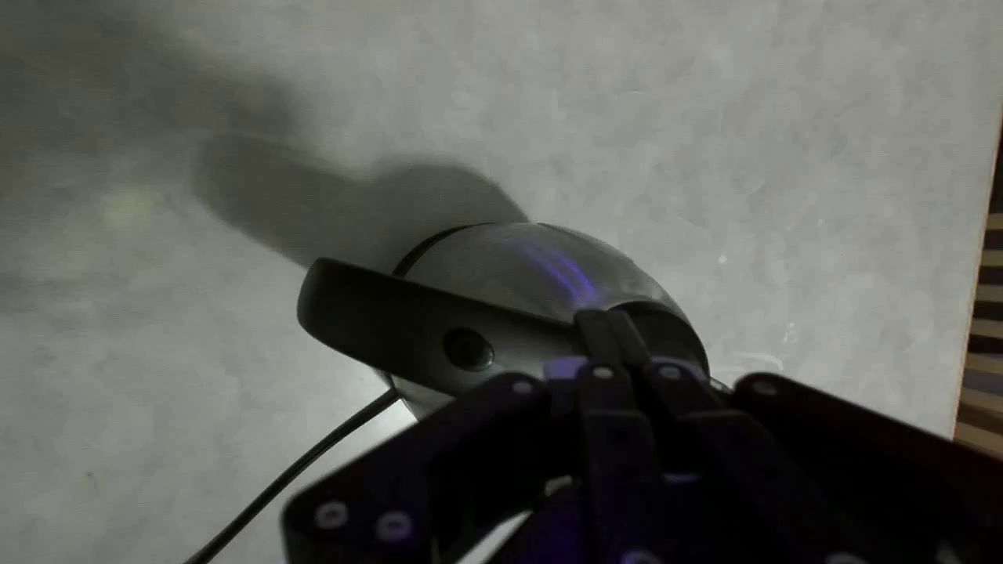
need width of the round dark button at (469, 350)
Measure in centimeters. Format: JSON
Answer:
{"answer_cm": 1.9}
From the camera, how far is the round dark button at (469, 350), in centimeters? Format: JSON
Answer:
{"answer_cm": 21.2}
